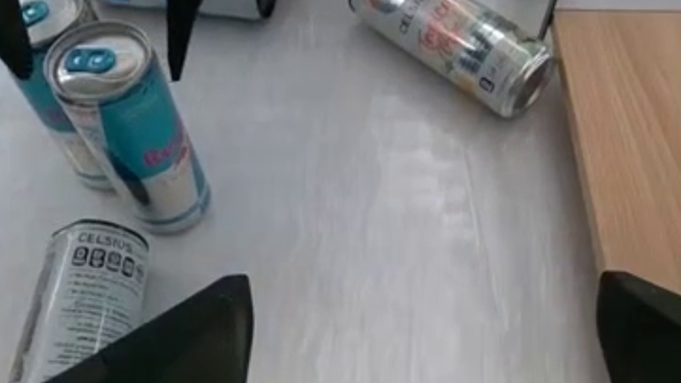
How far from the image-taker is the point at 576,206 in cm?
40.4

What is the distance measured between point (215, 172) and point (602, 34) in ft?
0.94

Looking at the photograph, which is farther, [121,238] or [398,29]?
[398,29]

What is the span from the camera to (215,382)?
0.284 feet

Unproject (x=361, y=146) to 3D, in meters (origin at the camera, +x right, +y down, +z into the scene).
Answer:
(0.015, -0.032, 0.438)

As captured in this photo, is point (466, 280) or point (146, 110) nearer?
point (146, 110)

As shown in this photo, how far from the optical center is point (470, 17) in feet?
1.38

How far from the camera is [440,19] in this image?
42.5 cm

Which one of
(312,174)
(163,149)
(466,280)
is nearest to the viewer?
(163,149)

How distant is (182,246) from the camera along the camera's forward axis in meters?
0.40

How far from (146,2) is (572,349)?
40.2 cm

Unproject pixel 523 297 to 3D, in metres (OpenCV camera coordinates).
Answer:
(0.112, 0.065, 0.370)

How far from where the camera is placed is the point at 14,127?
45.8 cm

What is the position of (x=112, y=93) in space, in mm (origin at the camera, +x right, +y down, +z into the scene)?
(-108, -46, 296)

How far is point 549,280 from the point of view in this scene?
0.38 metres

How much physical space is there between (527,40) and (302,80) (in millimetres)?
168

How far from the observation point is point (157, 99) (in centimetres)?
31.9

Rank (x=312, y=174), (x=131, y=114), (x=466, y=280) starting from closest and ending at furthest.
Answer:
1. (x=131, y=114)
2. (x=466, y=280)
3. (x=312, y=174)

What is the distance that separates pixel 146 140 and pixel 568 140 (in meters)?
0.29

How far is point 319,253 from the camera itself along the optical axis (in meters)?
0.39

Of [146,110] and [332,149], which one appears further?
[332,149]

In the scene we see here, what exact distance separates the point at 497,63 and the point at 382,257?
15.1 centimetres

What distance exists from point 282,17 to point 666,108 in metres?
0.30
